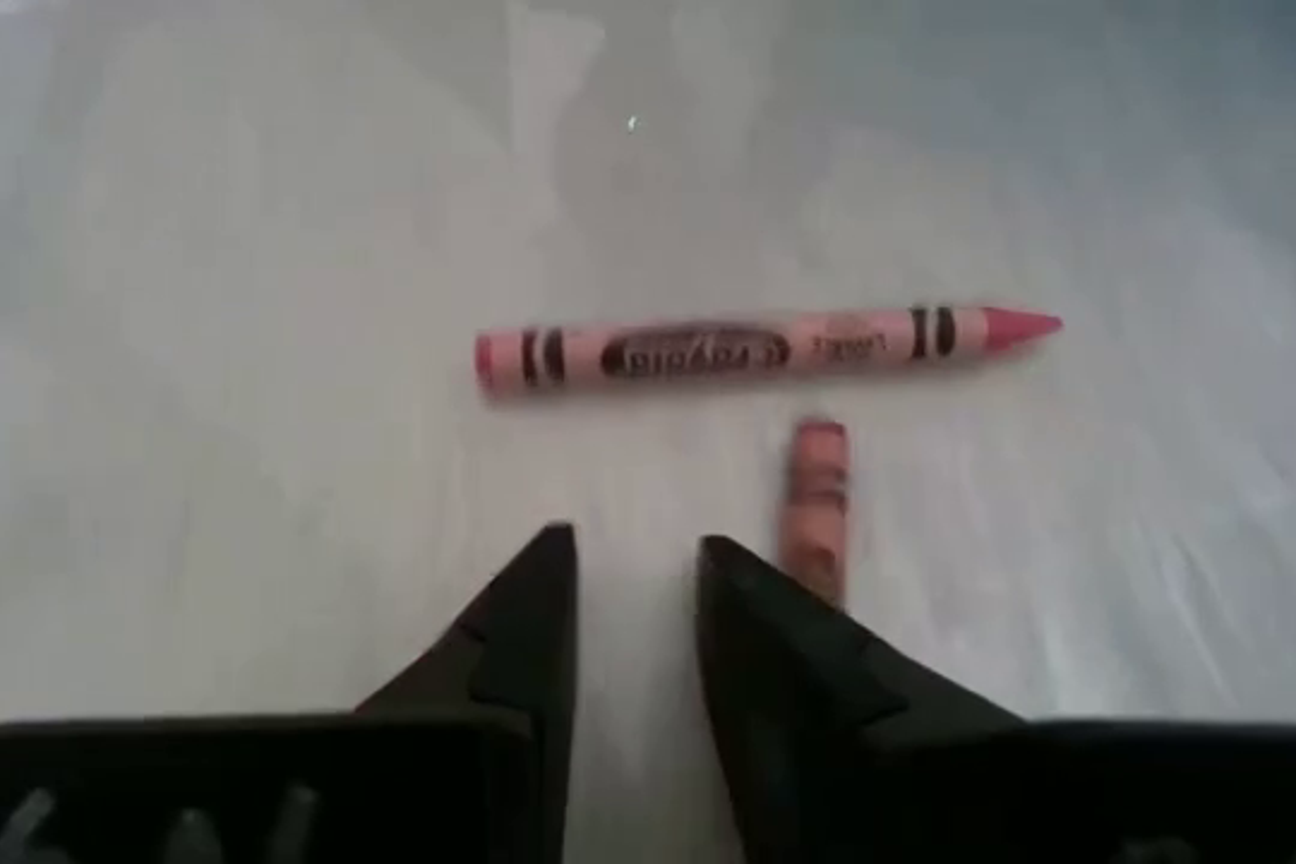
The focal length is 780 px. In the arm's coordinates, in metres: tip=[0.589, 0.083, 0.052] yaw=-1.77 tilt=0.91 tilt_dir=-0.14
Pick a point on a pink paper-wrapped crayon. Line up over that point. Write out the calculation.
Pink paper-wrapped crayon: at (764, 354)
Where the gripper would land: (647, 575)
Error right in the image ≈ 0.019 m
Error up in the image ≈ 0.031 m
Image right, in the arm's axes = (cos(yaw), sin(yaw)) = (cos(-1.77), sin(-1.77)) = (-0.198, -0.980)
Image up, in the arm's axes = (-sin(yaw), cos(yaw)) = (0.980, -0.198)
Move = error right * image right + error up * image up = 0.019 * (-0.198, -0.980) + 0.031 * (0.980, -0.198) = (0.027, -0.025) m
Target = tip + move = (0.589, 0.083) + (0.027, -0.025) = (0.616, 0.058) m
Length of the move = sqrt(0.027^2 + (-0.025)^2) = 0.037 m
Lined up already (within 0.02 m)? 0.037 >= 0.02, so no
